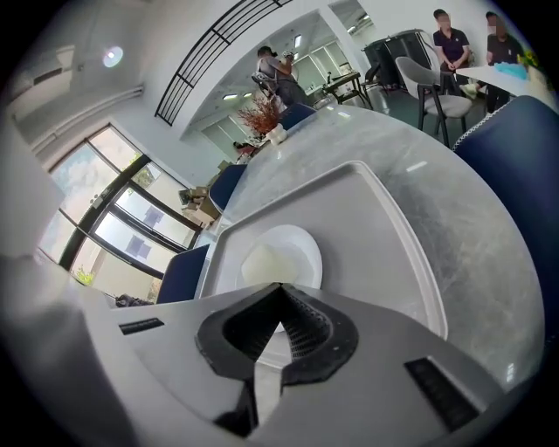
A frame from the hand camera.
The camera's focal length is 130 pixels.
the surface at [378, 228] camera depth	13.4 cm
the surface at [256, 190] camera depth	46.1 cm
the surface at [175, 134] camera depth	319.4 cm
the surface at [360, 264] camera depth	12.8 cm
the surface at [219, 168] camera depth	435.5 cm
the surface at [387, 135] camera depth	21.5 cm
